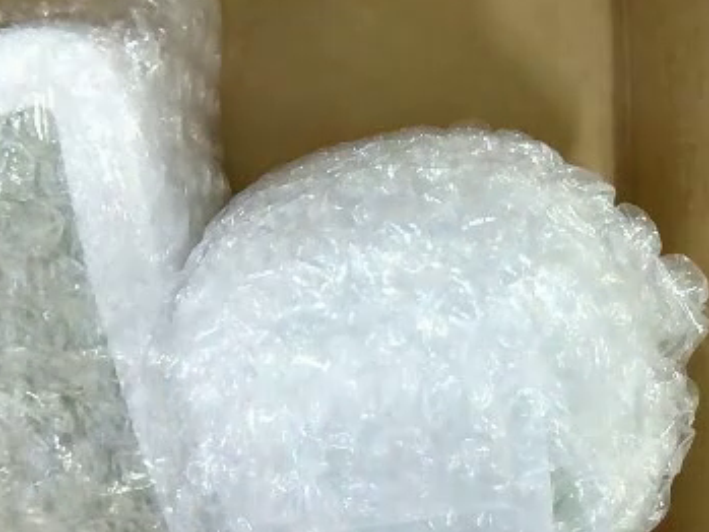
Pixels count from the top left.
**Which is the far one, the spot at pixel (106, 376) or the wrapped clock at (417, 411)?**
the spot at pixel (106, 376)

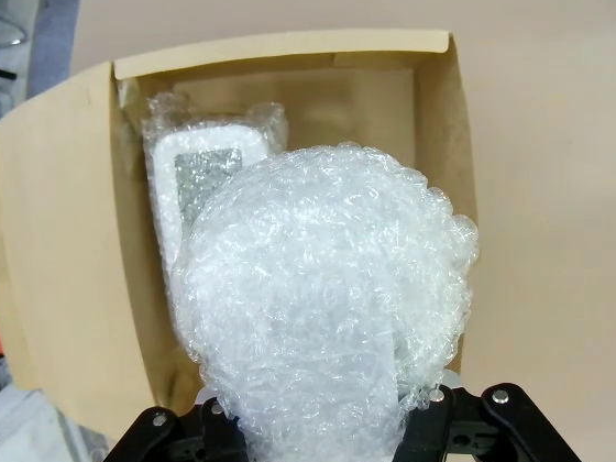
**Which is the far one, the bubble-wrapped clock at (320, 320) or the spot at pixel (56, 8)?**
the spot at pixel (56, 8)

